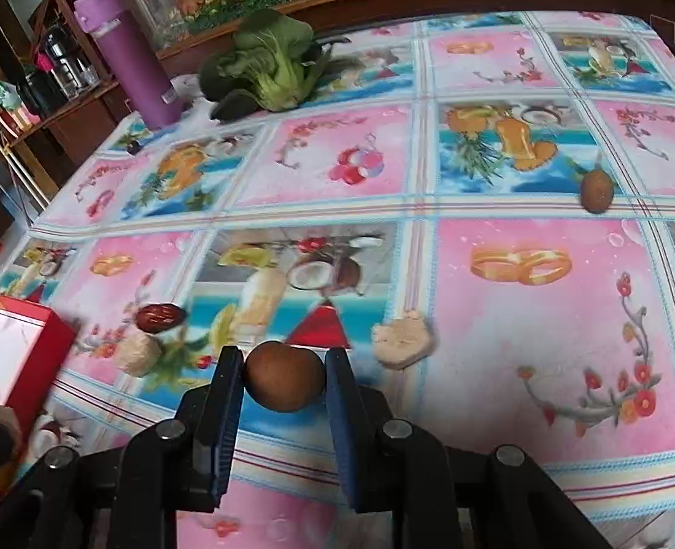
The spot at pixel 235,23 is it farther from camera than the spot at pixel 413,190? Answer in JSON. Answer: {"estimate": true}
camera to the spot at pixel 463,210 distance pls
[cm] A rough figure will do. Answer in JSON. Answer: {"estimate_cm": 20}
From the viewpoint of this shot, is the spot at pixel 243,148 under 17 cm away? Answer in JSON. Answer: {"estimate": false}
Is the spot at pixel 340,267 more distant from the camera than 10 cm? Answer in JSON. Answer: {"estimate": true}
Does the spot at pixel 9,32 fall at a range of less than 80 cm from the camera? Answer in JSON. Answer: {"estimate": false}
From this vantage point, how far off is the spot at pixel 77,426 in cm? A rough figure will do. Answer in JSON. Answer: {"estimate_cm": 17}
